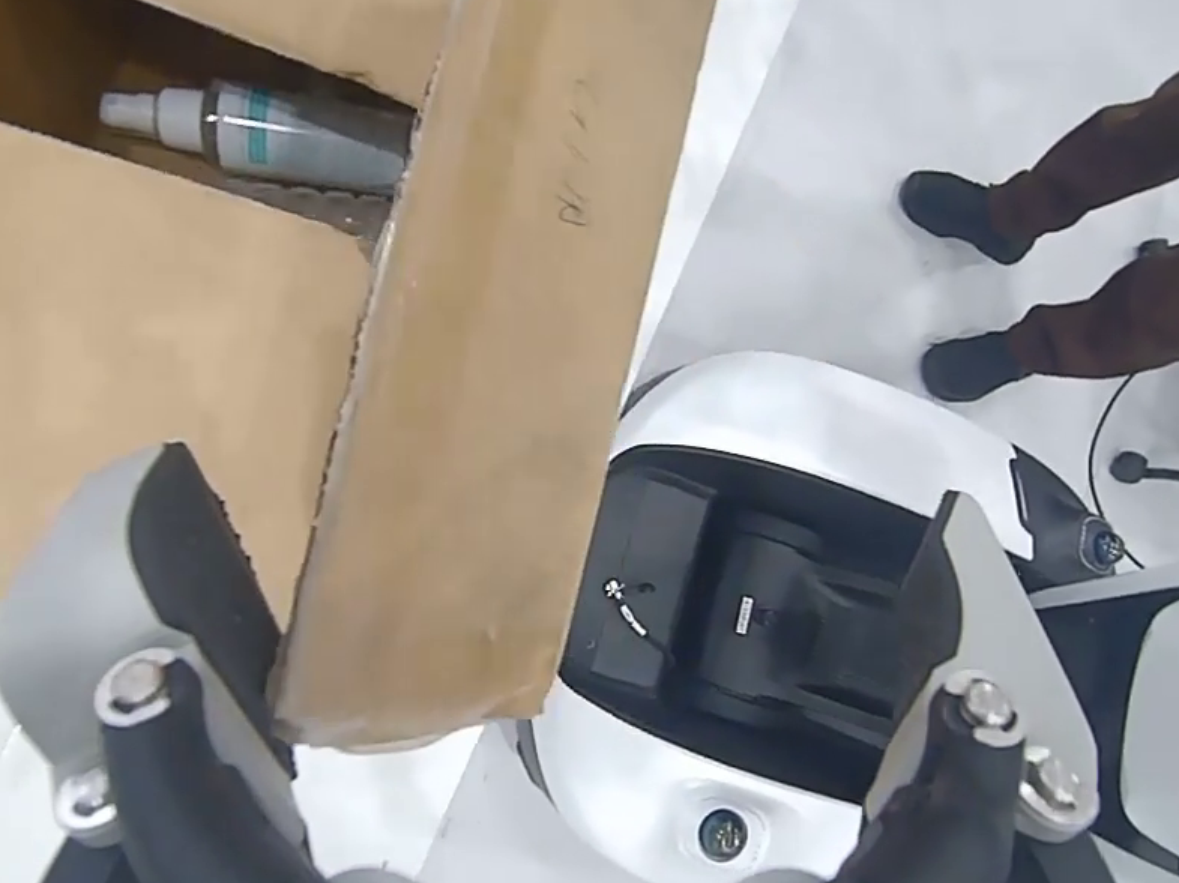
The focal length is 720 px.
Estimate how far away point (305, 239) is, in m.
0.199
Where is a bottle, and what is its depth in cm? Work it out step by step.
Pixel: (253, 132)
Edge pixels: (246, 177), (260, 89)
Size in the image = sqrt((260 - 246)^2 + (177 - 89)^2) = 89 px
True size ≈ 3.9 cm
Depth = focal length * true size / size in the image = 720 * 3.9 / 89 = 31.6 cm
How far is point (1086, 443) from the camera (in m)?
1.332
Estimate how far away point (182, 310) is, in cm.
18.7
